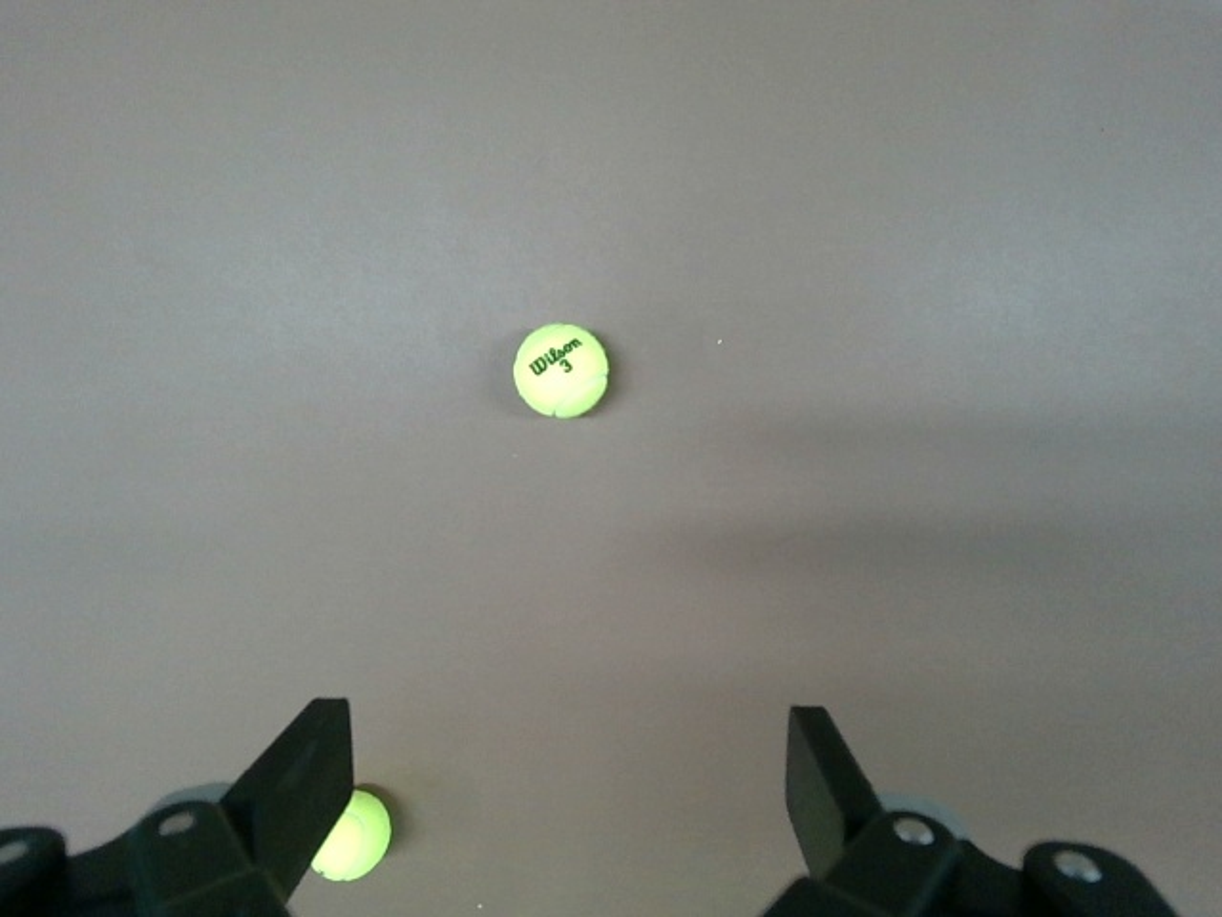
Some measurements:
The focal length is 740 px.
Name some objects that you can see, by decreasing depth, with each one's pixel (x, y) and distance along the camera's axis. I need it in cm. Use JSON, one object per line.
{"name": "yellow tennis ball", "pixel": [356, 845], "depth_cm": 58.4}
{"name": "yellow tennis ball", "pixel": [562, 371], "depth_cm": 52.0}

